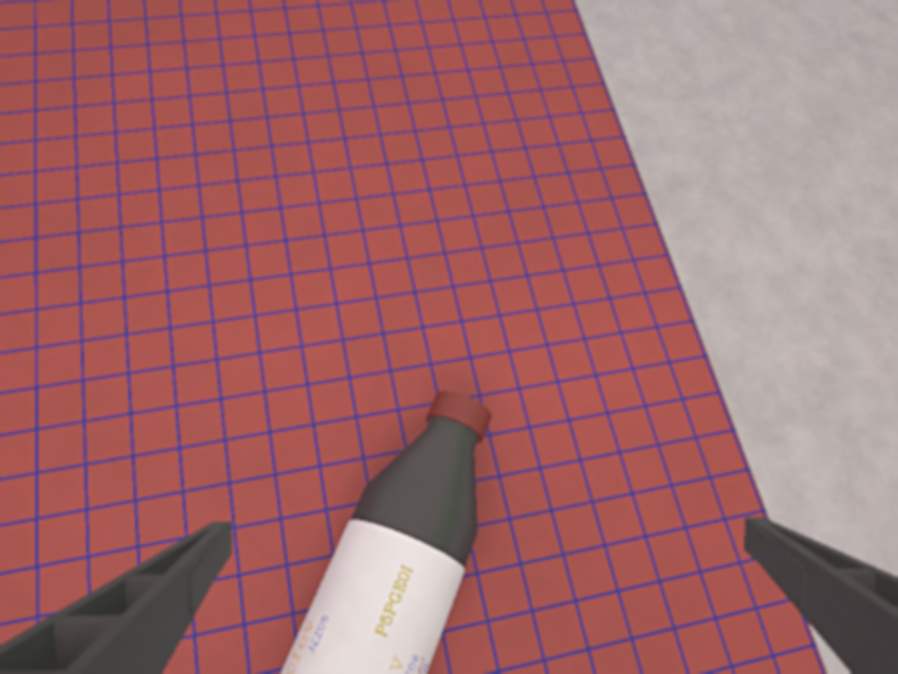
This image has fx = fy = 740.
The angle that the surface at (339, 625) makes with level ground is 27°.
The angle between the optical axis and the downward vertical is 24°.
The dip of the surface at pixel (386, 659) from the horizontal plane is 21°.
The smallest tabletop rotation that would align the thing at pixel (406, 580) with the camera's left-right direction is 68°.
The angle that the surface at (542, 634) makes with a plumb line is 90°.
